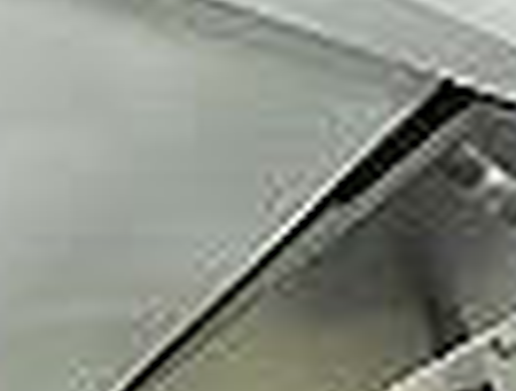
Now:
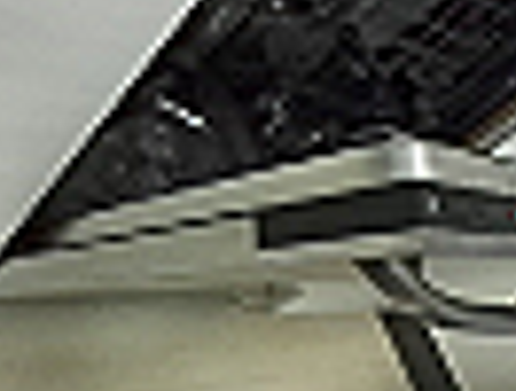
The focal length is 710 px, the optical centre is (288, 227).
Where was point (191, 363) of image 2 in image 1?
out of view
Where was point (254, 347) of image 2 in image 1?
out of view
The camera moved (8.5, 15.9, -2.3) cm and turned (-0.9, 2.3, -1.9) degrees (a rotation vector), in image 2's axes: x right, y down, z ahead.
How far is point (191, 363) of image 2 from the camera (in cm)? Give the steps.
Same point in image 1: out of view, so can't triangulate
Depth ≈ 130.1 cm
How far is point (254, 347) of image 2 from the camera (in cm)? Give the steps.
Same point in image 1: out of view, so can't triangulate
Depth ≈ 143.4 cm
